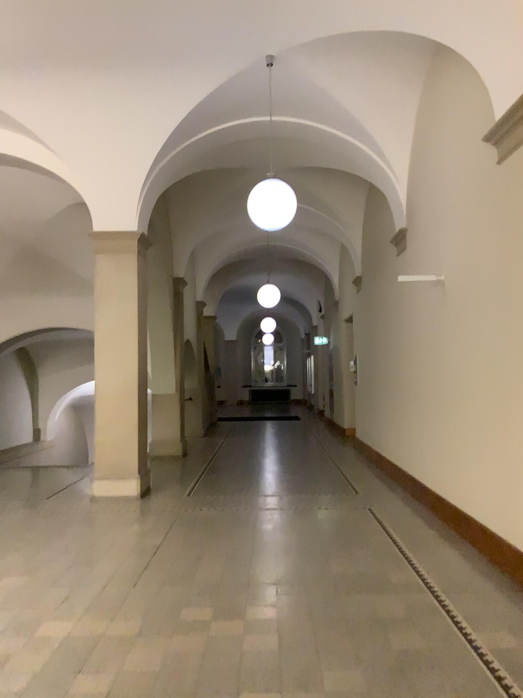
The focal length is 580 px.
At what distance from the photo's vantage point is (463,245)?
4.98 metres

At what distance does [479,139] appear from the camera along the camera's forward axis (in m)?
4.62

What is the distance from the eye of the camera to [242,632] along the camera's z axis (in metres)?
3.30

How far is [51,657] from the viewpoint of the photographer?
302cm

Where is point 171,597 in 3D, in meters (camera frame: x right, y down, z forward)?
(-0.58, 1.68, 3.79)

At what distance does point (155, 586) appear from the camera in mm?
3977

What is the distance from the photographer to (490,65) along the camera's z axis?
4113 millimetres

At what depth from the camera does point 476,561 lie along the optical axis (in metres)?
4.47

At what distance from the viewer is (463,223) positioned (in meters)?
4.98

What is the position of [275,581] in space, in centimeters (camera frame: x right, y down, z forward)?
(10, 168, 406)

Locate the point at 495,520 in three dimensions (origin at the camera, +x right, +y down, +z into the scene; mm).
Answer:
(1966, 1497, 4828)

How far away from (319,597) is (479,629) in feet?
3.25

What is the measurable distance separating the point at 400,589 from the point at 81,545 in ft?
8.54

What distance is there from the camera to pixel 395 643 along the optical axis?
315 cm
